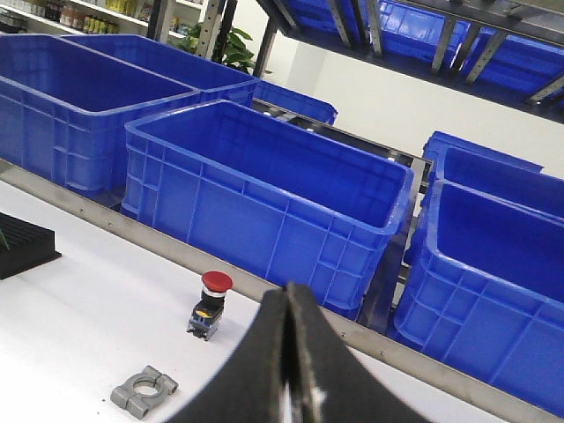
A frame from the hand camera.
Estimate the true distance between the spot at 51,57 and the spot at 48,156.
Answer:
approximately 436mm
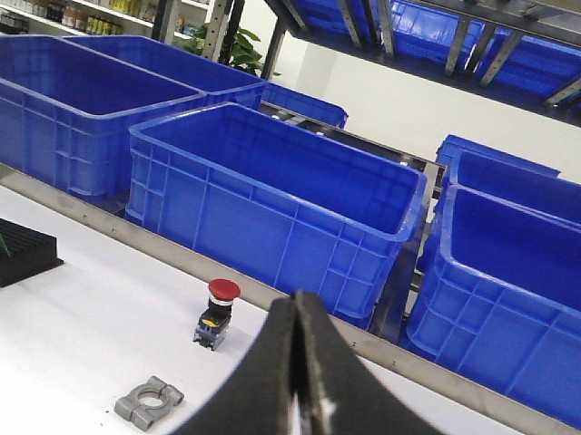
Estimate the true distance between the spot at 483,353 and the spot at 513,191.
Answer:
approximately 615mm
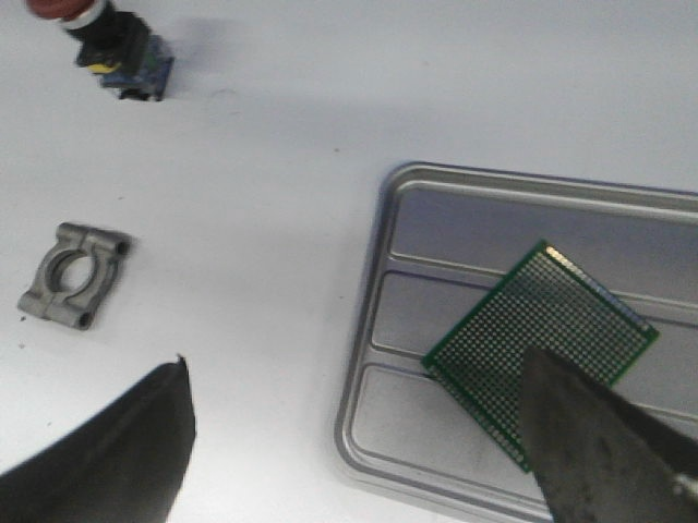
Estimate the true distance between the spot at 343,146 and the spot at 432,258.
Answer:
approximately 81mm
